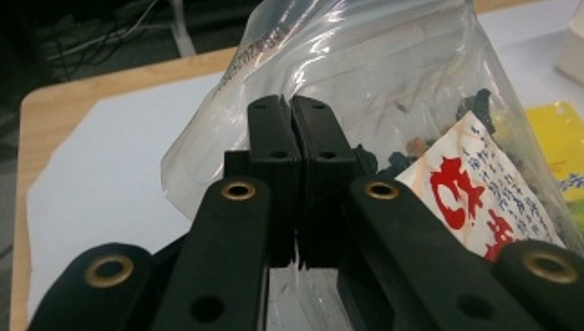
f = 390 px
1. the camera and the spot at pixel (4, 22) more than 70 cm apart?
yep
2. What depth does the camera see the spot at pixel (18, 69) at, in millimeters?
The camera is 1268 mm from the spot at pixel (18, 69).
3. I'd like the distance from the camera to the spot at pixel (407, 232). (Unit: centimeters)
The camera is 6.6 cm from the spot at pixel (407, 232).
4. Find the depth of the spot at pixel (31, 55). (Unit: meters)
It's roughly 1.264 m from the lens.
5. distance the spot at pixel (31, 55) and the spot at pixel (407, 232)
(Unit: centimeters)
The distance is about 155.8 cm.
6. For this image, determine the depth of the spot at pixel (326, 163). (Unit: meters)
I'd estimate 0.082 m.
